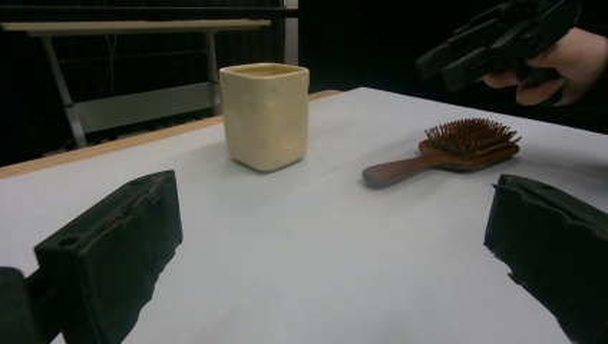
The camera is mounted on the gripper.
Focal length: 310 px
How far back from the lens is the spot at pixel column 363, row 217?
about 28.9 cm
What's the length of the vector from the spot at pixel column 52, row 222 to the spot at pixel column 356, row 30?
about 125.0 cm
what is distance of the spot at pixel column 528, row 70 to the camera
about 33.2 cm
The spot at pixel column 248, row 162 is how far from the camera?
about 36.5 cm
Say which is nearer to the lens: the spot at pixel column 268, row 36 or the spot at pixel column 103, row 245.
the spot at pixel column 103, row 245
